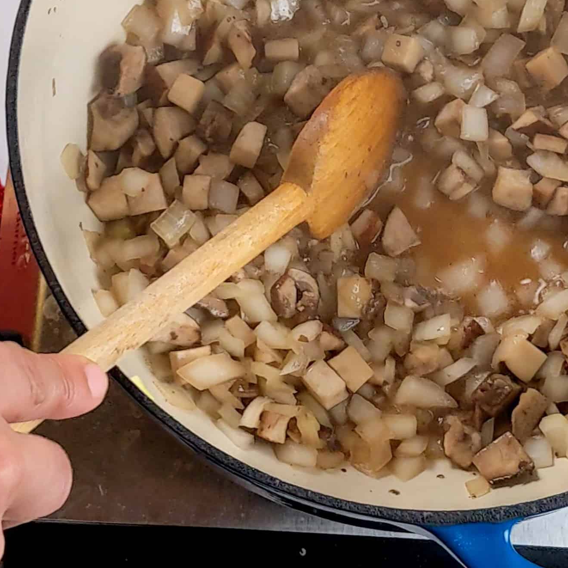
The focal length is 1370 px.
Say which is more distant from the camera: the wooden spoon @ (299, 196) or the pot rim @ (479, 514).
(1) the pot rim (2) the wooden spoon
(2)

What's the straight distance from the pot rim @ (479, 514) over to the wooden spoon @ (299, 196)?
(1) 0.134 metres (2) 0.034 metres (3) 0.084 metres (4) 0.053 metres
(1)

